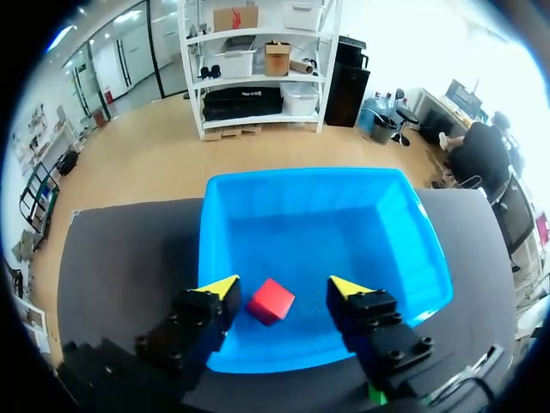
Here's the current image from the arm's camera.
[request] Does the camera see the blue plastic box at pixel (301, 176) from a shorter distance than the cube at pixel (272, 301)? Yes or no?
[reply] No
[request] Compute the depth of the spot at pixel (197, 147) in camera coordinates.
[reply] Approx. 1.40m
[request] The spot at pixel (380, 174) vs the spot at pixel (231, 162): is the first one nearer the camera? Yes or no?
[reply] Yes
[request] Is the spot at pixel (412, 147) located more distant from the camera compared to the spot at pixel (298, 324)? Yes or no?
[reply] Yes
